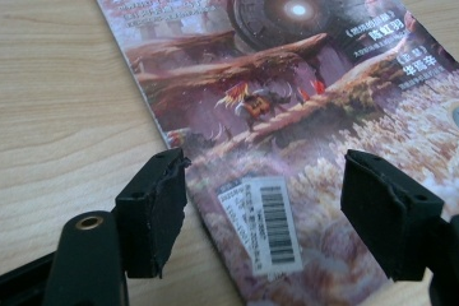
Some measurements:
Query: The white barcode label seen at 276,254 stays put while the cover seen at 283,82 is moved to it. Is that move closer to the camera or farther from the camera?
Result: closer
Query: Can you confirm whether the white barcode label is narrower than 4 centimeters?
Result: yes
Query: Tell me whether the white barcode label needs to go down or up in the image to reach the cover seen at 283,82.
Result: up
